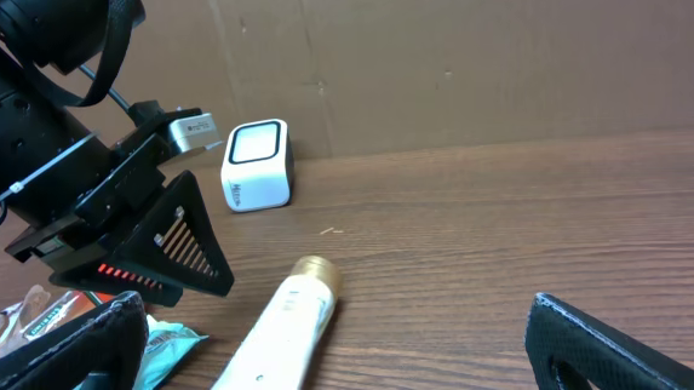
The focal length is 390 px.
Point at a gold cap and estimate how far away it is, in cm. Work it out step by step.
Position in the image: (311, 267)
Opposite edges: (297, 261), (341, 283)
Span in pixels = √((341 − 297)² + (283 − 261)²) = 49 px
True span ≈ 4.3 cm
Depth = focal length × true span / span in pixels = 390 × 4.3 / 49 = 34.2 cm
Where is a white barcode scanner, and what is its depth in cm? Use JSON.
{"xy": [258, 165], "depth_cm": 52.3}
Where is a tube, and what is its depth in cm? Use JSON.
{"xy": [269, 361], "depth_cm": 26.9}
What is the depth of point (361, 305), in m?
0.35
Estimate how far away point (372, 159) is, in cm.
62.1
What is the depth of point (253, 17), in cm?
59.1
